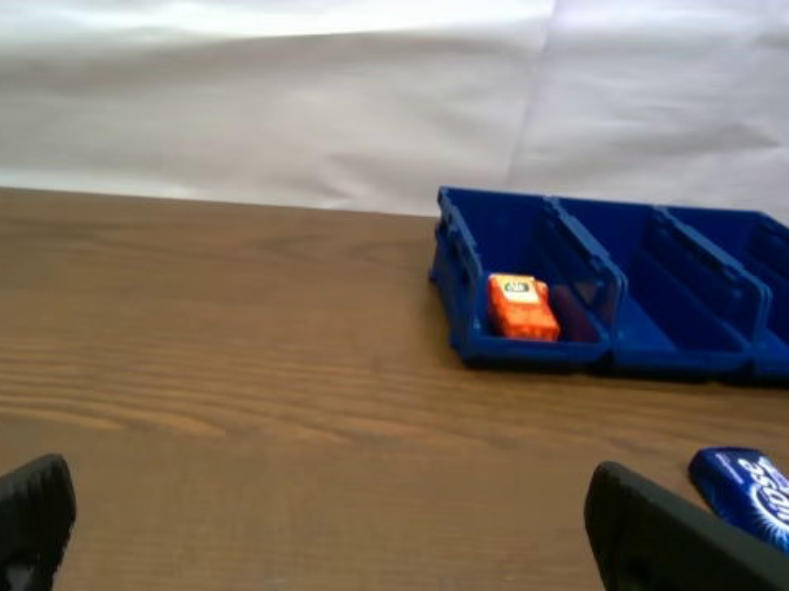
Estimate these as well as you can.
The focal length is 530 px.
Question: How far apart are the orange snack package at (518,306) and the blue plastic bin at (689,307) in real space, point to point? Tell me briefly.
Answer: Approximately 6.0 in.

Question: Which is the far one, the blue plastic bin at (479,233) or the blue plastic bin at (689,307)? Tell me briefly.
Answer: Farther: the blue plastic bin at (479,233)

